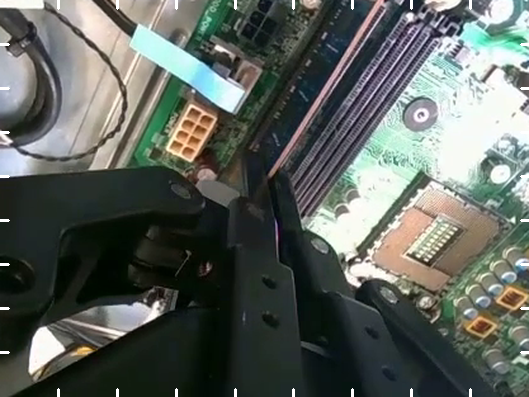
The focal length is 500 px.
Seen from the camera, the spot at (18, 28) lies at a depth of 149 mm.
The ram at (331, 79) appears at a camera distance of 139 mm.
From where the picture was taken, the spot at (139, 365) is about 70 mm away.
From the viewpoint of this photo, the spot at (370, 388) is 75 mm away.
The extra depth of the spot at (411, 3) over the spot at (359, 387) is 71 mm.
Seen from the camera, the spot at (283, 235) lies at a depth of 125 mm.
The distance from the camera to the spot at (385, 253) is 199 mm.
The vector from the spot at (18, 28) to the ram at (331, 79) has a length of 97 mm.
